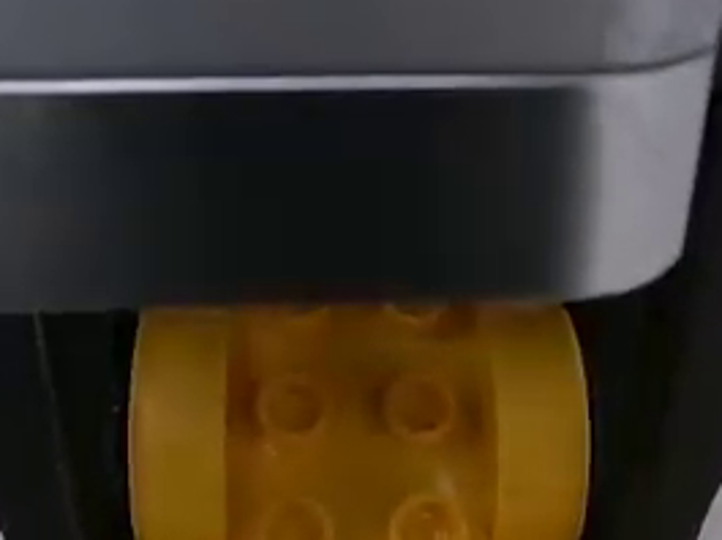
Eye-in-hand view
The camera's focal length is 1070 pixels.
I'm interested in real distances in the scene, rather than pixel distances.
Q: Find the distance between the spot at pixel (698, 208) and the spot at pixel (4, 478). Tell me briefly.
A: Just about 7.2 cm.
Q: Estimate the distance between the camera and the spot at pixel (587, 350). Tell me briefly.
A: Maybe 13.3 cm.
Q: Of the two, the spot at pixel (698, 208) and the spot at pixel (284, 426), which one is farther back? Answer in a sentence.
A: It would be the spot at pixel (284, 426).
